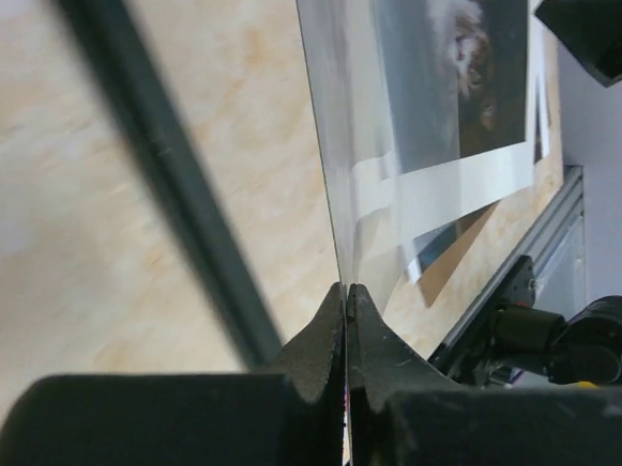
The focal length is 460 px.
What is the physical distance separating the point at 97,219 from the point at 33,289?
3.4cm

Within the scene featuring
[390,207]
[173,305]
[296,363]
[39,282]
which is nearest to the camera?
[296,363]

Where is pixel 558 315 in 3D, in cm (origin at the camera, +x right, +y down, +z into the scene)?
(23.4, 7.8, 41.7)

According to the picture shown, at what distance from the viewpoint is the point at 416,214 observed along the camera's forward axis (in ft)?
1.135

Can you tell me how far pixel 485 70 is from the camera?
395 millimetres

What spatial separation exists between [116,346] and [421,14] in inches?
11.12

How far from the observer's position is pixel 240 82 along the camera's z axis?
0.228 m

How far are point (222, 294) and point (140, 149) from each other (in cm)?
7.9

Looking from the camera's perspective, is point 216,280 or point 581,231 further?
point 581,231

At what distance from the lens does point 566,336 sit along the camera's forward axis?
15.22 inches

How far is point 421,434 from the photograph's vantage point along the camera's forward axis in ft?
0.105

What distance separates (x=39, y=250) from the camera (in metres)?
0.177

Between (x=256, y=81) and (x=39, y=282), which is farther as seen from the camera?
(x=256, y=81)

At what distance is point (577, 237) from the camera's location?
639 millimetres

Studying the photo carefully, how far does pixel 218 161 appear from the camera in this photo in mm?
225

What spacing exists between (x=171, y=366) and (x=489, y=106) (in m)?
0.343

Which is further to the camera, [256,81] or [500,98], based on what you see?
[500,98]

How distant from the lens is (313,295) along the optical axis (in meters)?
0.282

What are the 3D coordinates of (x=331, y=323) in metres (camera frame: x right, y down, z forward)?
(0.005, 0.021, 0.107)

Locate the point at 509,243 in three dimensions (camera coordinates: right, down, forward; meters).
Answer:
(0.214, 0.011, 0.484)

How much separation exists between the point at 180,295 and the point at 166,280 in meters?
0.011

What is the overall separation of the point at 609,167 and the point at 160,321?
2.060 feet

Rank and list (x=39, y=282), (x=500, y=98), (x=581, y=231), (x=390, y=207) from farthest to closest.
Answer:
1. (x=581, y=231)
2. (x=500, y=98)
3. (x=390, y=207)
4. (x=39, y=282)
